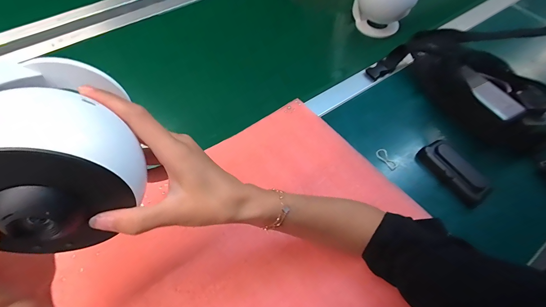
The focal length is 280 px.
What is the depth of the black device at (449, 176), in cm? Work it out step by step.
Opposite edges: (424, 146), (483, 200)
Actual size: about 12.0 cm
Size in pixels = sqrt((483 - 424)^2 + (200 - 146)^2) = 80 px
Depth = focal length * actual size / size in pixels = 280 * 12.0 / 80 = 42.0 cm
